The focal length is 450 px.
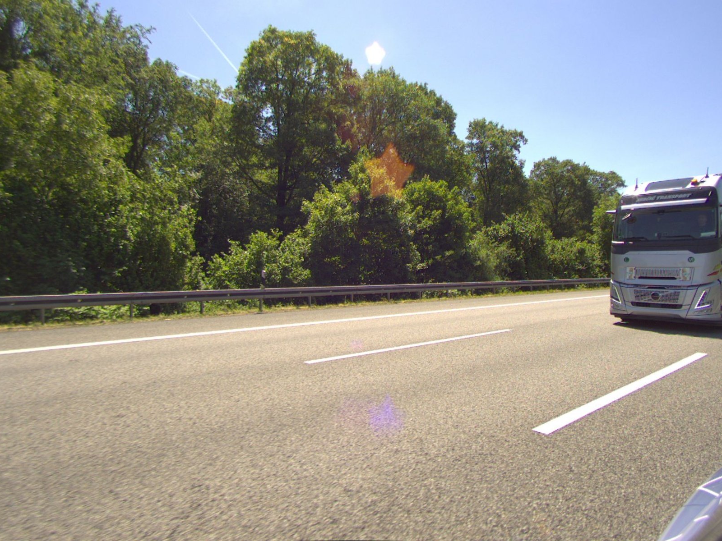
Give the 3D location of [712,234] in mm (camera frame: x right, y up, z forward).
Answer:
(8310, 830, 10724)

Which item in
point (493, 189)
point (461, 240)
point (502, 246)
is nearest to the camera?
point (461, 240)

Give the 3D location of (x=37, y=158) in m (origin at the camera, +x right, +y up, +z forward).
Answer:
(-10.21, 3.39, 13.92)

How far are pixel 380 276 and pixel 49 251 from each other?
586 inches

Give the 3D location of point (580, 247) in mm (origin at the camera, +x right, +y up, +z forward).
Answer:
(18863, 1910, 38821)

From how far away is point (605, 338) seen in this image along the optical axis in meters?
9.11

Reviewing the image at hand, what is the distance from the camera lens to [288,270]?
19557 millimetres

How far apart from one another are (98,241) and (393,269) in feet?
45.7

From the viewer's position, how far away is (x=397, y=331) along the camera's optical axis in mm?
9948

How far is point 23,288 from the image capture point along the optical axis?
516 inches

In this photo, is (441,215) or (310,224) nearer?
(310,224)

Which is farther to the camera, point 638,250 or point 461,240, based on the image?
point 461,240

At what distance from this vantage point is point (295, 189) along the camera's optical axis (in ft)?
126

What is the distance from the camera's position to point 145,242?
15.3 metres

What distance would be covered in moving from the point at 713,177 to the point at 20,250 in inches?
734

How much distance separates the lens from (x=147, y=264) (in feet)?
51.0

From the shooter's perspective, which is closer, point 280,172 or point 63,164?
point 63,164

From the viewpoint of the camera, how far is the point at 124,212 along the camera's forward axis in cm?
1533

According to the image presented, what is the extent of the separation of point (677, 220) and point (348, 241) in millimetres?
15382

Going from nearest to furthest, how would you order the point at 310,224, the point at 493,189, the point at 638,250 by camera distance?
the point at 638,250 < the point at 310,224 < the point at 493,189

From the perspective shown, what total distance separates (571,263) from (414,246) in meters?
19.5

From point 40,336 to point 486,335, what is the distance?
9196 millimetres

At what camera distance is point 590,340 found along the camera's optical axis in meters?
9.03
